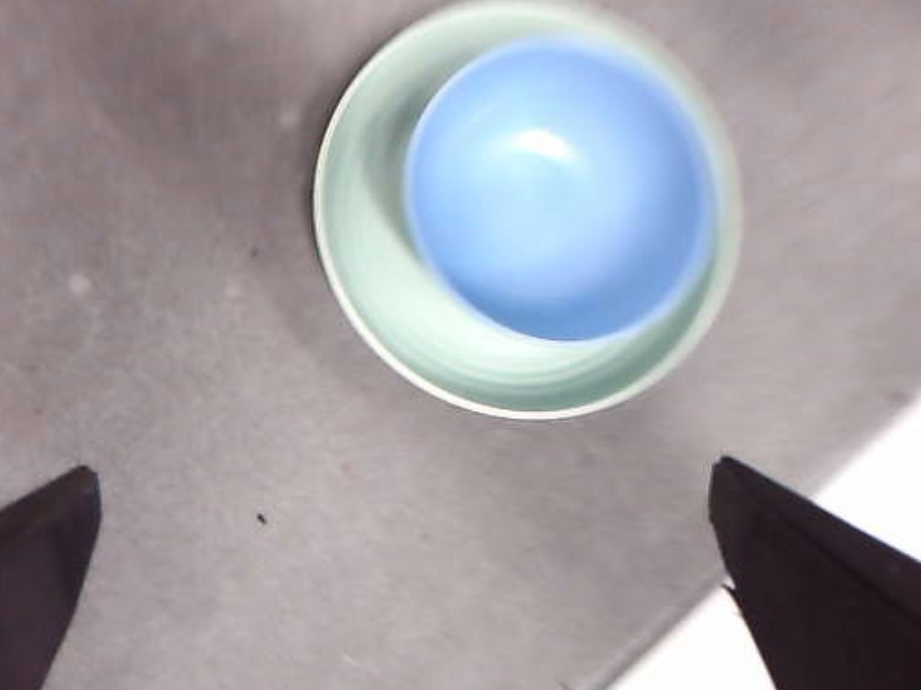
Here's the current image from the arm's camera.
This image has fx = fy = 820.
> Is the gripper currently left of the blue bowl at [559, 184]?
yes
> Measured from the camera's view, what's the offset of the green plate at [474, 363] from the blue bowl at [559, 184] in left/right, up/down and forward/back? (Unit: centimetres)
4.3 left / 8.6 down / 1.7 back
